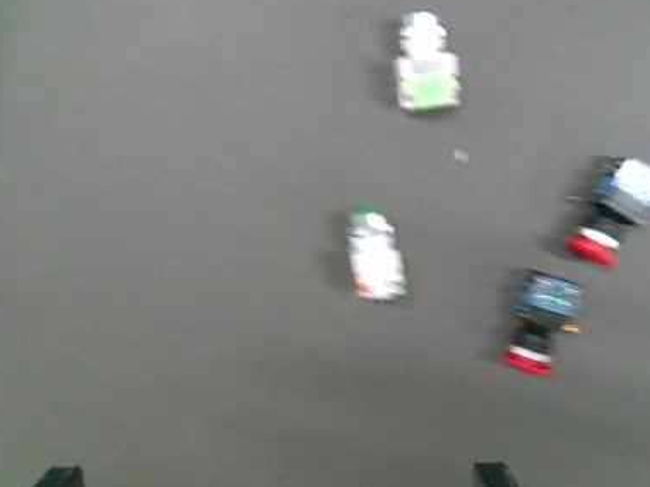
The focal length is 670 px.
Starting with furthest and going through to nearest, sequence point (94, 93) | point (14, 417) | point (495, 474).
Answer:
point (14, 417)
point (94, 93)
point (495, 474)

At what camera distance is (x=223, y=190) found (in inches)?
19.71

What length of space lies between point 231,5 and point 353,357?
28.2 centimetres

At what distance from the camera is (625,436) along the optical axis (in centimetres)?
55.3

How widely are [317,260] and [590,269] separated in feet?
0.710

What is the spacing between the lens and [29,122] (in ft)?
1.592

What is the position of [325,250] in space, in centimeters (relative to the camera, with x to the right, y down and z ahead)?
(0.1, 0.5, 51.3)

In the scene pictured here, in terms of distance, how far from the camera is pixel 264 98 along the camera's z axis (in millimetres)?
489

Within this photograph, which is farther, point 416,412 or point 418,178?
point 416,412

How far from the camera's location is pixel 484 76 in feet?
1.610

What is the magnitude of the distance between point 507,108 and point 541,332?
0.565 feet

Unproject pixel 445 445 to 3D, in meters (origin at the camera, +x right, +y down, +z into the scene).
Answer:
(0.101, 0.169, 0.549)

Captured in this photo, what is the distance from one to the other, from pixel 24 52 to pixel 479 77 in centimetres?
33.0

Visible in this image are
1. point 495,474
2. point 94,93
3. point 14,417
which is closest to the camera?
point 495,474

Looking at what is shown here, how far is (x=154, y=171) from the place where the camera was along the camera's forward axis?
1.628 feet

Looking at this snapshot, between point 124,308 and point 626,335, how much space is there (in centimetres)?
40.3

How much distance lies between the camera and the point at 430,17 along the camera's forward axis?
46.0 centimetres

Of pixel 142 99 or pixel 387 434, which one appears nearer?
pixel 142 99

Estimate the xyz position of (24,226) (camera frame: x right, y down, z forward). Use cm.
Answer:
(-22.7, -1.3, 50.0)

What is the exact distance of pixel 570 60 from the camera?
490mm

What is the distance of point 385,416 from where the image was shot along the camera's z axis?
54.2cm

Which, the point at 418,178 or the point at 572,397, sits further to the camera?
the point at 572,397

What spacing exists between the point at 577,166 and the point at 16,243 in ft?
1.416
